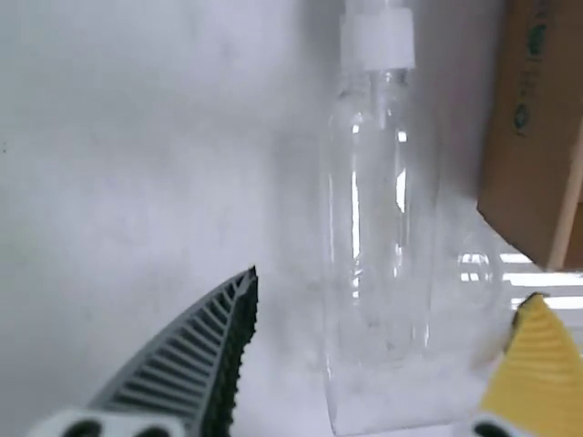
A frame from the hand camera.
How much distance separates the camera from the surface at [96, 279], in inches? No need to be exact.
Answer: 7
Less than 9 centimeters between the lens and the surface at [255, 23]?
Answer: No
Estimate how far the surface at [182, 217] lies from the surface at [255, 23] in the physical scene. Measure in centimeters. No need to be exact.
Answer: 8
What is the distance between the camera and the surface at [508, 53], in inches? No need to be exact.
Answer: 6
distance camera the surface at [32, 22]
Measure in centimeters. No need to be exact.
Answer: 15
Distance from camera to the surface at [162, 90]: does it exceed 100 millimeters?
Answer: Yes
